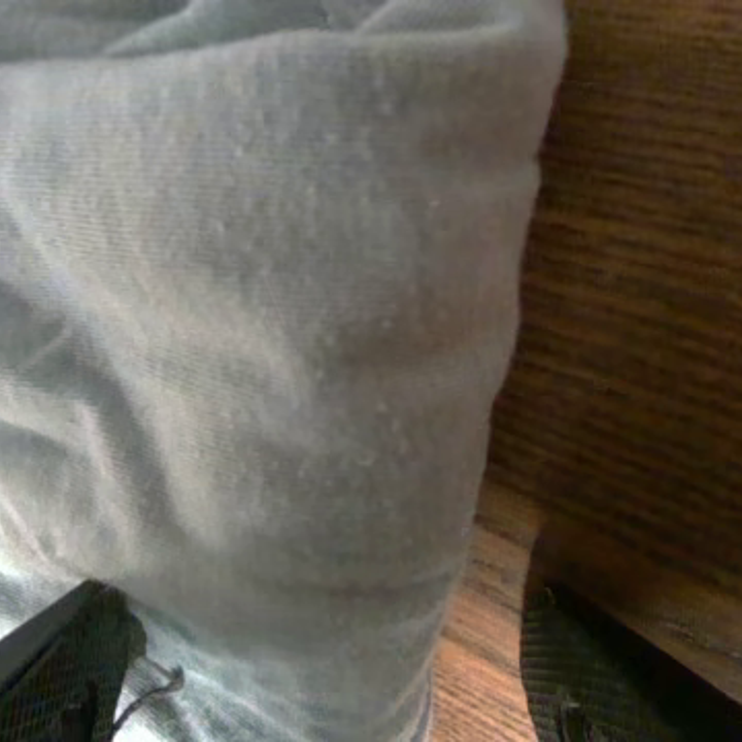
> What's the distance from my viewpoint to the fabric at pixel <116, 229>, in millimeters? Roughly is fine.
Approximately 86 mm
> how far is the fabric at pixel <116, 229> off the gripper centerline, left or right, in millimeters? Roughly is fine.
27 mm to the left
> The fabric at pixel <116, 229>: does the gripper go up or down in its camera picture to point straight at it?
Up
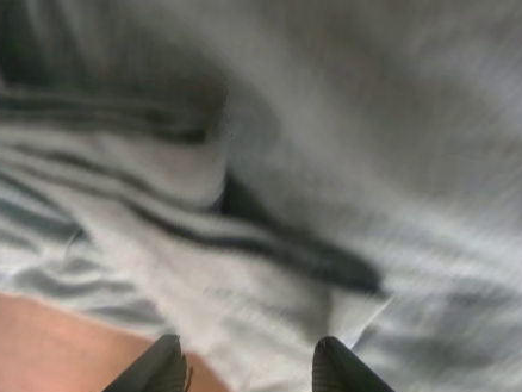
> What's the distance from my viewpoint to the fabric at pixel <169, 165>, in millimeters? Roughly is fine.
Approximately 118 mm
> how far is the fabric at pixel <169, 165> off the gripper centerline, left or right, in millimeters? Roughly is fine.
24 mm to the left
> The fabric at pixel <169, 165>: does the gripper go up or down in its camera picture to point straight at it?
Up
